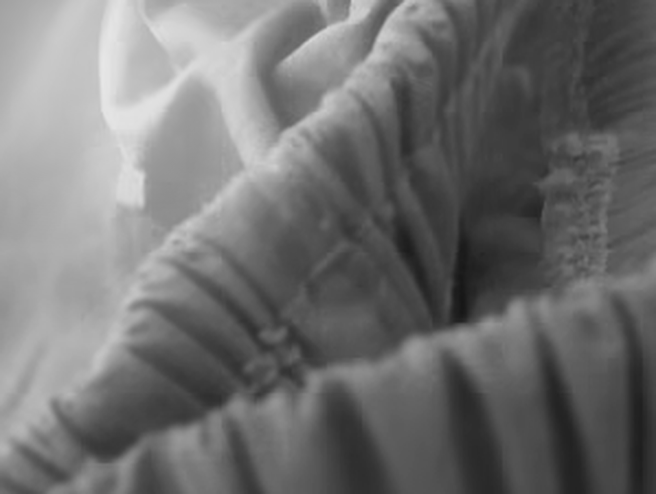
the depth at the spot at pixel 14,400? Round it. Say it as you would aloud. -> Seventeen centimetres.
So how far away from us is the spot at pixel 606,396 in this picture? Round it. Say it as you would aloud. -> Six centimetres.
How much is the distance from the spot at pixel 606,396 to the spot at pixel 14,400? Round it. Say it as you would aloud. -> Fourteen centimetres.
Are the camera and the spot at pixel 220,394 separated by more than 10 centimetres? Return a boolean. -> False
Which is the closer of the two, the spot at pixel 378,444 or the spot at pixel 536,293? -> The spot at pixel 378,444.
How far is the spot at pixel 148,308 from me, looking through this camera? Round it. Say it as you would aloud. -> Eight centimetres.
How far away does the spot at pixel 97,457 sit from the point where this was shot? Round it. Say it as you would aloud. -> Seven centimetres.
